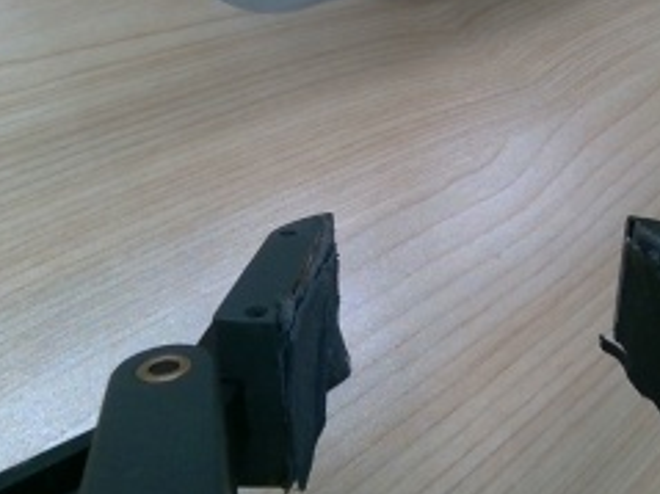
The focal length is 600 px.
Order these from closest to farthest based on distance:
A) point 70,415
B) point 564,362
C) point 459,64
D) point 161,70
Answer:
point 70,415 → point 564,362 → point 161,70 → point 459,64

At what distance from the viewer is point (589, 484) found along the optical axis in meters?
0.15

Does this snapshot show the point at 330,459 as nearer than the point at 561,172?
Yes

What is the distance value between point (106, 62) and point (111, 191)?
4.4 centimetres

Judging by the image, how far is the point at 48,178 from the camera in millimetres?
167

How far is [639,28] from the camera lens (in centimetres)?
23.3

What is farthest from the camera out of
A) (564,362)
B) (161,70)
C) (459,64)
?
(459,64)

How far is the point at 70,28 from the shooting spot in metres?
0.19

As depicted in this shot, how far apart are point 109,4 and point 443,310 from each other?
0.14m

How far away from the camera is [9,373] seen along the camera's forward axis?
144 mm

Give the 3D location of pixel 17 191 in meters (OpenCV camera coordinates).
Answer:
(-0.077, -0.014, 0.164)

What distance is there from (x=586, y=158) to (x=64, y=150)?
160 mm

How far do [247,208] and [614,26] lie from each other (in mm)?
171

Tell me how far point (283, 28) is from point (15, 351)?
0.406 ft

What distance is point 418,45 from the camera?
0.21 meters

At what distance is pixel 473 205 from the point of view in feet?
0.60

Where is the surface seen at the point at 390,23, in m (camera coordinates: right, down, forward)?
(0.022, -0.079, 0.211)

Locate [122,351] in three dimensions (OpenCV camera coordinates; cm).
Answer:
(-4.8, 2.5, 14.9)

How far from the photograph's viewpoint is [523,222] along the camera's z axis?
181mm

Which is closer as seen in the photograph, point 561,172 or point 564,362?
point 564,362

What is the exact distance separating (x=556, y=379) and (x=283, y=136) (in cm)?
10.6

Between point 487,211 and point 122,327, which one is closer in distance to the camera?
point 122,327

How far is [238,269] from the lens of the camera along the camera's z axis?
0.16 meters
